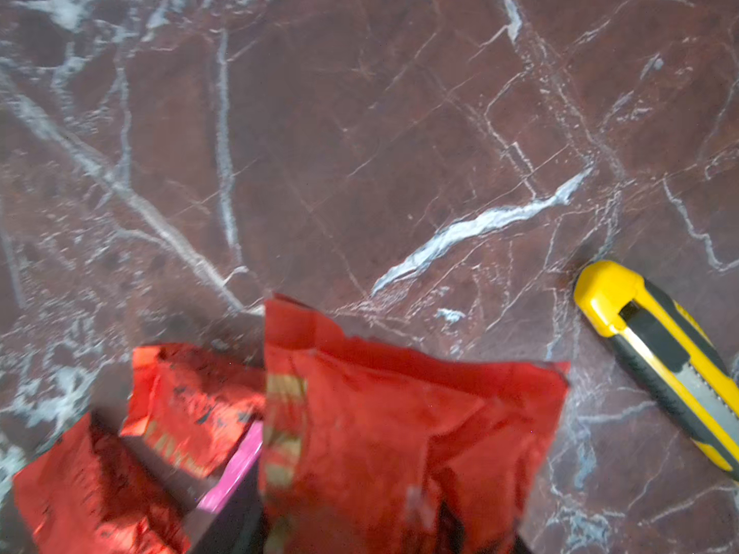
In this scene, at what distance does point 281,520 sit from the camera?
0.218ft

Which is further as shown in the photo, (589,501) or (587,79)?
(589,501)

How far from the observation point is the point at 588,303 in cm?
18.1

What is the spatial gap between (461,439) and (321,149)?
0.540 feet

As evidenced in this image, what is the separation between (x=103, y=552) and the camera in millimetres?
186

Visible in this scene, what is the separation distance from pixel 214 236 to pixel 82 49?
12.7 centimetres

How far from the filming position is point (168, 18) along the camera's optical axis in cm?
18.7

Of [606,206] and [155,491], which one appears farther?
[155,491]

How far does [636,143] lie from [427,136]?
109 mm

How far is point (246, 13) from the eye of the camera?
0.609ft

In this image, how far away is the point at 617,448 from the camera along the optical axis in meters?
0.201

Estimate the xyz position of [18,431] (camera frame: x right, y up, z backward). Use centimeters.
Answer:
(-22.5, -9.2, -21.4)

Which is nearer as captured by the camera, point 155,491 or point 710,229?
point 710,229

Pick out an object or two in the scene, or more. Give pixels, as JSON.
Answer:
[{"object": "red bag", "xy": [395, 443]}]

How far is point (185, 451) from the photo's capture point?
0.178 metres

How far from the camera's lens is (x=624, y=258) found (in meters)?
0.191

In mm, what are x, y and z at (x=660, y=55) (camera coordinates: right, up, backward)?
(150, 107, -181)

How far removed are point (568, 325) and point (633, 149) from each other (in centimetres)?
9.3
